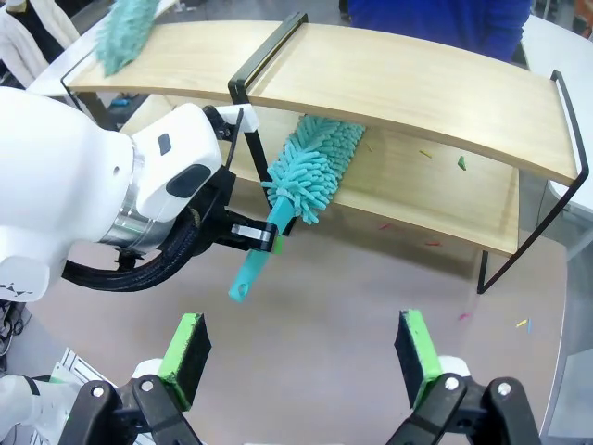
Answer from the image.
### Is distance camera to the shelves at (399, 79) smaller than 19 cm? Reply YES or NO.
NO.

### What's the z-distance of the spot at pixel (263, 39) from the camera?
43.6 cm.

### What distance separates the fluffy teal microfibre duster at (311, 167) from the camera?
42.8 cm.

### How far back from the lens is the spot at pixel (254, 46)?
42.8 cm.

